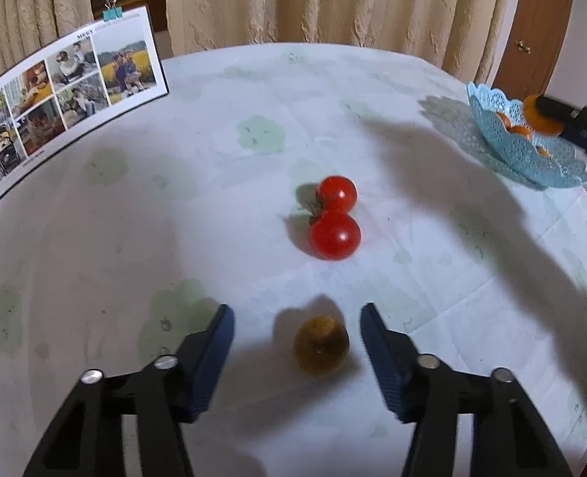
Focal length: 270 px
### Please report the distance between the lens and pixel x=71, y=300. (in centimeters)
Approximately 12.5cm.

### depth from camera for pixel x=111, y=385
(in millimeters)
62mm from the camera.

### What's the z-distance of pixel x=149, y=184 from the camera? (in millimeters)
Pixel x=149, y=184 sits about 188mm away.

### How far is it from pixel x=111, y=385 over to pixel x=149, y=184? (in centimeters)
About 16.3cm apart.

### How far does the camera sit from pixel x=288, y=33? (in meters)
Pixel x=288, y=33 sits about 0.558m away.

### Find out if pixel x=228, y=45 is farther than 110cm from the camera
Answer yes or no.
no

